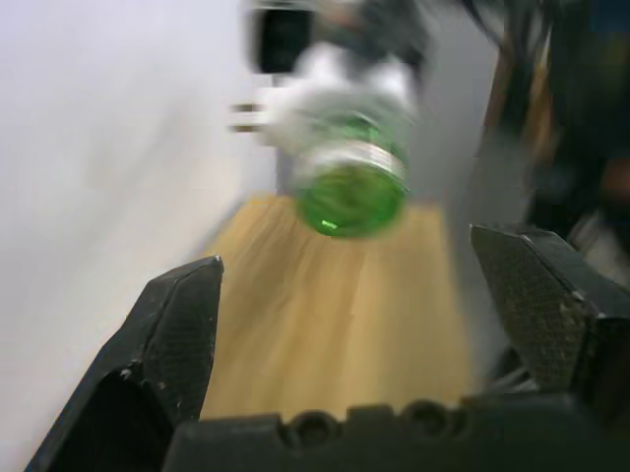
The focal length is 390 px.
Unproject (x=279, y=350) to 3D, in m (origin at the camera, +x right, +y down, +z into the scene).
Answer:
(-0.031, 0.096, 0.323)

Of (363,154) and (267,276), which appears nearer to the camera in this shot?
(363,154)

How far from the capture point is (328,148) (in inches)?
6.45

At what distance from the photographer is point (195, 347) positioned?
79 millimetres

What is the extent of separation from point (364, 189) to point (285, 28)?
5.26 inches

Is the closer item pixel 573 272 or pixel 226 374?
pixel 573 272

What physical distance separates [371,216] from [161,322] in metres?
0.121

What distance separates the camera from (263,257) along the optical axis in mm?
451

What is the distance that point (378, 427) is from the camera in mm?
55

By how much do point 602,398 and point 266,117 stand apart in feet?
0.519

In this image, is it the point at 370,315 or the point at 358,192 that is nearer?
the point at 358,192

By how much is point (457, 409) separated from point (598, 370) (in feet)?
0.087

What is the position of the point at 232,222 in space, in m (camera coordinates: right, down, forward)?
(-0.114, -0.017, 0.530)

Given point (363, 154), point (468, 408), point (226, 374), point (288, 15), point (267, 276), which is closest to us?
point (468, 408)

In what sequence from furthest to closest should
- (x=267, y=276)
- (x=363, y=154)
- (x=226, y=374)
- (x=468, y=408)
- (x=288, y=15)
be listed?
(x=267, y=276) → (x=226, y=374) → (x=288, y=15) → (x=363, y=154) → (x=468, y=408)

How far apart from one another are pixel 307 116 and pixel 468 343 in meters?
0.262

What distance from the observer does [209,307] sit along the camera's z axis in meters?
0.091

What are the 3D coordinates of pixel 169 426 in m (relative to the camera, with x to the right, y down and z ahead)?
(-0.025, 0.033, 0.066)

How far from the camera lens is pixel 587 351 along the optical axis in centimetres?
6.3

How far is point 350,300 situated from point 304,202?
231mm

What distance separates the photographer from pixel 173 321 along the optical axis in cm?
7.3

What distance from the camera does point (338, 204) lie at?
17.2cm

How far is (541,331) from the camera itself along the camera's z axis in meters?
0.072
